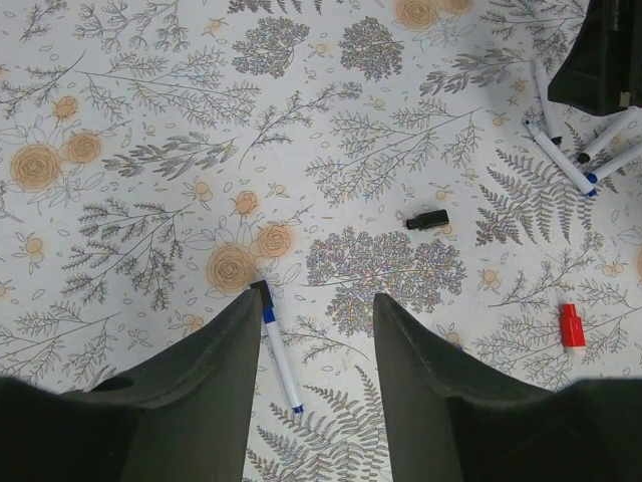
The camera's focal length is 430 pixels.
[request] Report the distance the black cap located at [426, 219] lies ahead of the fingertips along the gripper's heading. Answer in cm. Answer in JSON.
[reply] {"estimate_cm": 16.1}
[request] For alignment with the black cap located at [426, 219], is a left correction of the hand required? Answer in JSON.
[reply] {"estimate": false}
